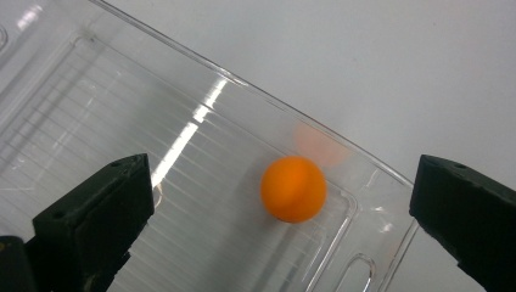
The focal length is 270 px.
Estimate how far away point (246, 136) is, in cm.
19.8
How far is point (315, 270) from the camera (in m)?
0.180
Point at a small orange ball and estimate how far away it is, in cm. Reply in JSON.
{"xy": [293, 187], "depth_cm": 14.9}
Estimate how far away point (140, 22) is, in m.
0.219
